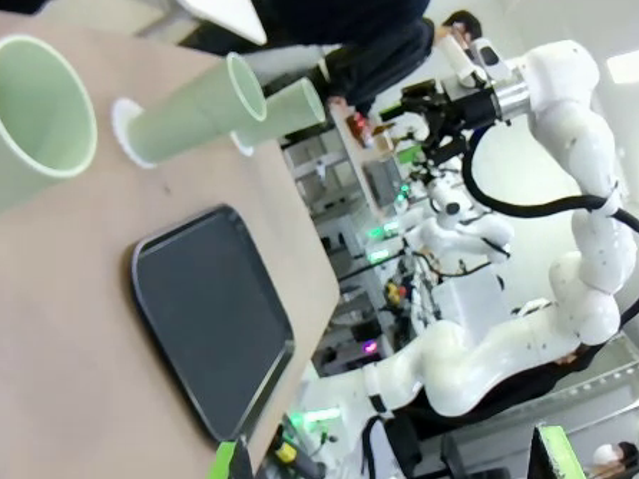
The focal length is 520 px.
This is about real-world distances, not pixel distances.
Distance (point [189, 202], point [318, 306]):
40.9cm
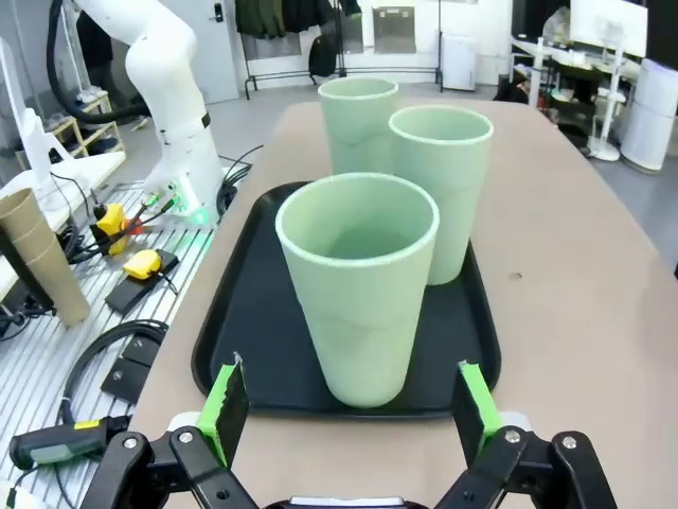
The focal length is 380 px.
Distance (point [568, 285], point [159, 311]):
58.2cm
